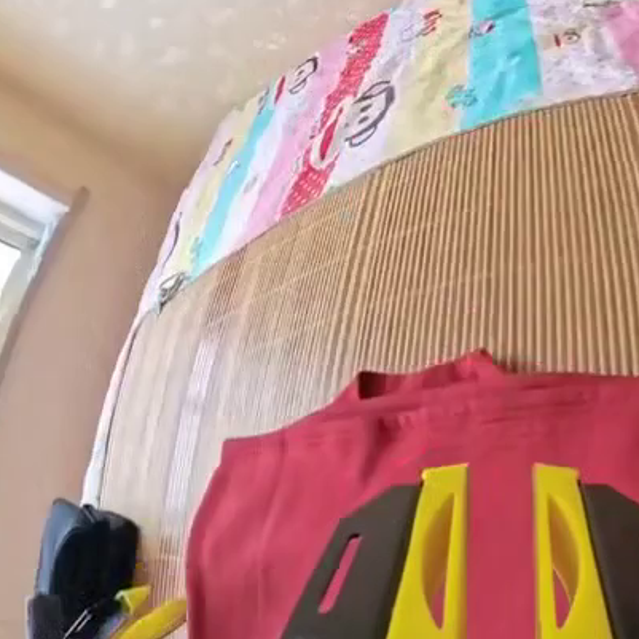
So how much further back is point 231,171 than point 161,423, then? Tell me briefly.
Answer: Point 231,171 sits deeper in the scene than point 161,423, by 45.4 cm.
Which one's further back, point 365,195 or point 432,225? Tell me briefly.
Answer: Depth comparison of point 365,195 and point 432,225: the farther is point 365,195.
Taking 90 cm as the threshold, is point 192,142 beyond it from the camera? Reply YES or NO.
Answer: YES.
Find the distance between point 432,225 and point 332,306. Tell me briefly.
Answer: Taking depth into account, point 432,225 and point 332,306 are 16.0 cm apart.
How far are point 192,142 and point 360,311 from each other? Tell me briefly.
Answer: A straight line from point 192,142 to point 360,311 would be 156.4 cm long.
